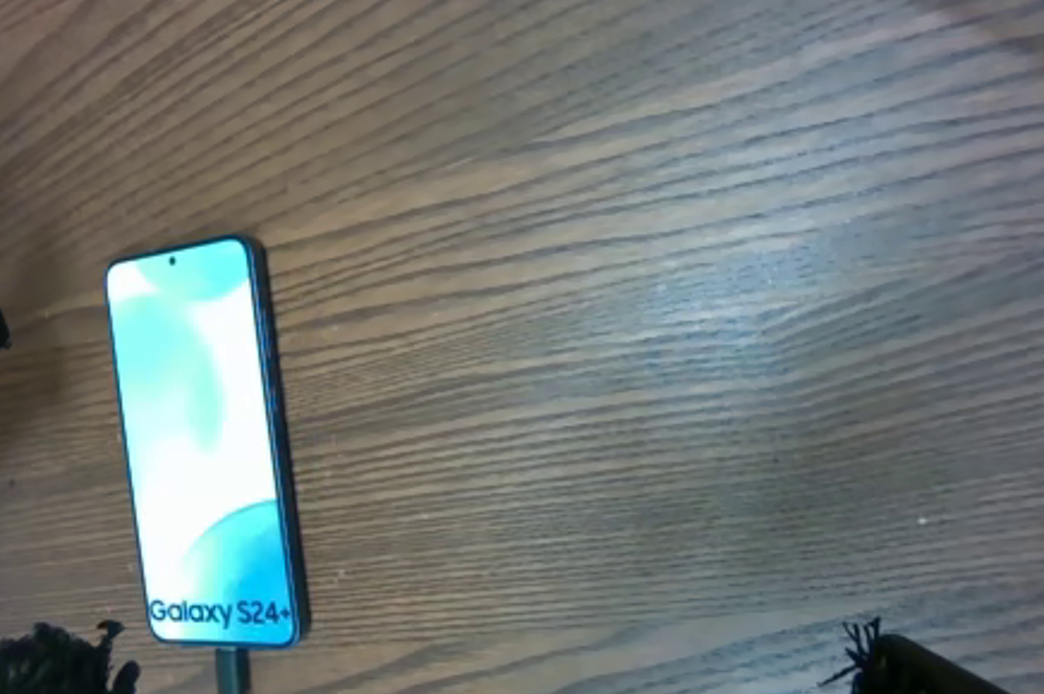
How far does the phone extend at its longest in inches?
Somewhere around 6.1 inches.

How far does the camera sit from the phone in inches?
It's 11.7 inches away.

